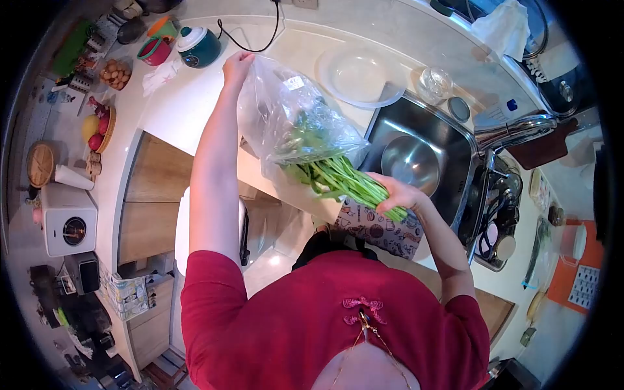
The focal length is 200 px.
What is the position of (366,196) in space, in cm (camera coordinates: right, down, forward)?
(12.7, 0.2, 40.5)

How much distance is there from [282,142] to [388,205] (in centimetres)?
24.4

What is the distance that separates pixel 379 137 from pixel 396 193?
41.1cm

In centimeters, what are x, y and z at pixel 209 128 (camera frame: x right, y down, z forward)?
(-16.5, -11.6, 29.8)

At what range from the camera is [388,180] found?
15.67 inches

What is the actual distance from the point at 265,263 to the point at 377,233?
1.018m

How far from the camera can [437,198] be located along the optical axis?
2.014 feet

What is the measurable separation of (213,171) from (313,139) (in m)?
0.172

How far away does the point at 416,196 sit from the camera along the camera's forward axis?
1.216 ft

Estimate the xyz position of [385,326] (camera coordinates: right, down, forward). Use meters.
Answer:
(0.093, 0.151, 0.181)

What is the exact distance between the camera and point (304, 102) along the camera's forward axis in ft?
1.160

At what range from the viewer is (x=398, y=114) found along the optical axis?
69.2 centimetres

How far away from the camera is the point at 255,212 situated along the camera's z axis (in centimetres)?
138.4

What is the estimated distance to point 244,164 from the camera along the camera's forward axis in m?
0.530

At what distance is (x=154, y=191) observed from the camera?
2.768ft

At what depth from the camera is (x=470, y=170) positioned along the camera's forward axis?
1.686 feet

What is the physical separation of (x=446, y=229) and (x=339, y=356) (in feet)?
1.072
